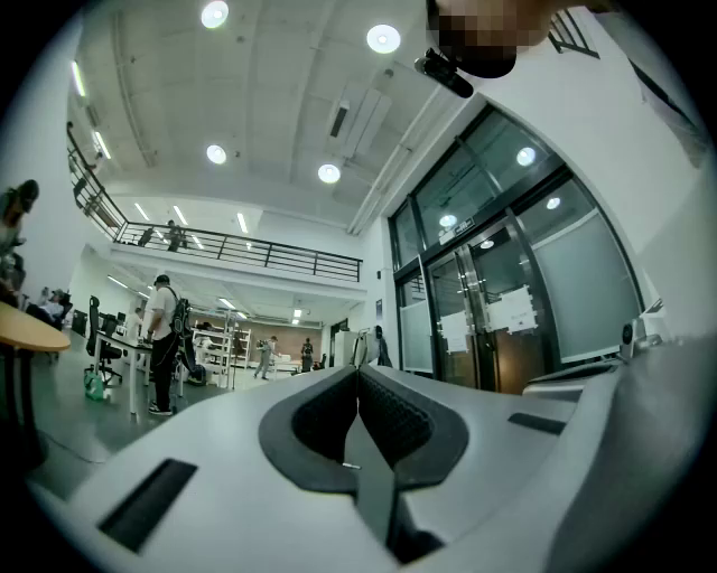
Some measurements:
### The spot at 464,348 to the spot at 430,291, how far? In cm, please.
It's about 118.6 cm.

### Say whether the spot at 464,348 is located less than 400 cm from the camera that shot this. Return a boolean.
True

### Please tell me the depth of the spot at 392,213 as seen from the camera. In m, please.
It's 4.439 m away.

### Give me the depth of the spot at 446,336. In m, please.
Somewhere near 2.444 m.

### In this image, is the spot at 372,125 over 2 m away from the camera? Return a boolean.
True

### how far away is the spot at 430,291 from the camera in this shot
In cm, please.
Somewhere near 296.1 cm.

